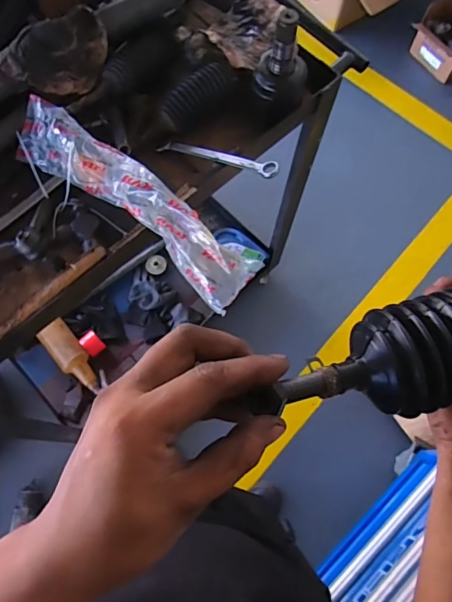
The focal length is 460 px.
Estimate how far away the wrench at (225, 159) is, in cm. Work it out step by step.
Edges: (157, 148), (278, 172)
True size across the line of sight ≈ 18.5 cm
Size in pixels = sqrt((278 - 157)^2 + (172 - 148)^2) = 123 px
Depth = focal length * true size / size in pixels = 460 * 18.5 / 123 = 69.2 cm
